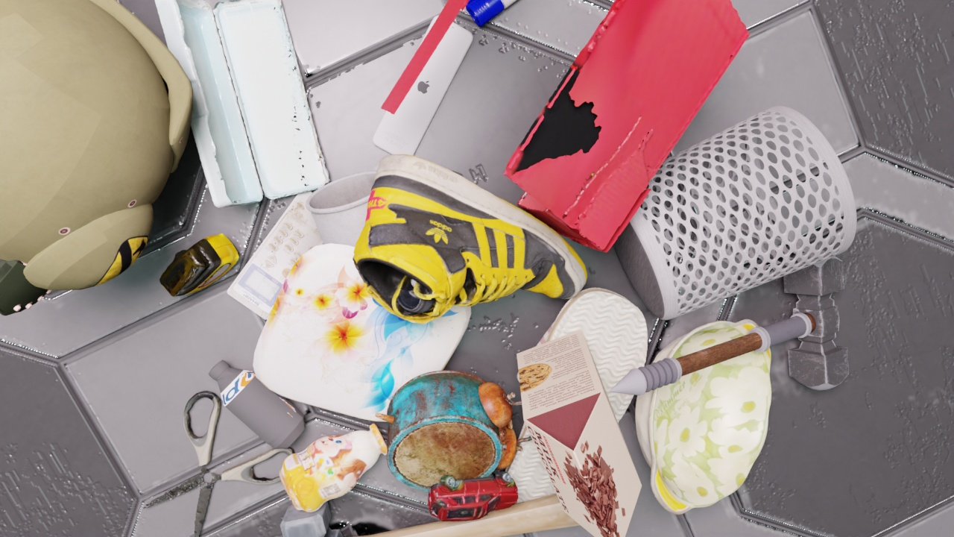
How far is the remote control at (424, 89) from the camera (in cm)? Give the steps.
Opposite edges: (458, 23), (388, 153)
Actual span across the view ≈ 15.0 cm
Span in the image = √((458 − 388)² + (153 − 23)²) = 148 px
Focal length ≈ 680 px
Depth = focal length × actual span / span in the image = 680 × 15.0 / 148 = 68.9 cm
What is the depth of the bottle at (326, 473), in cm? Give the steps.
Opposite edges: (286, 492), (383, 437)
Actual span across the view ≈ 11.6 cm
Span in the image = √((383 − 286)² + (492 − 437)²) = 112 px
Depth = focal length × actual span / span in the image = 680 × 11.6 / 112 = 70.4 cm
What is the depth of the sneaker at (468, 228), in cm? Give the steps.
Opposite edges: (371, 187), (579, 290)
Actual span across the view ≈ 21.2 cm
Span in the image = √((579 − 371)² + (290 − 187)²) = 232 px
Depth = focal length × actual span / span in the image = 680 × 21.2 / 232 = 62.1 cm
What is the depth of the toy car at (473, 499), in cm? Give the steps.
Opposite edges: (427, 500), (518, 494)
Actual span across the view ≈ 9.1 cm
Span in the image = √((518 − 427)² + (500 − 494)²) = 91 px
Depth = focal length × actual span / span in the image = 680 × 9.1 / 91 = 68.0 cm
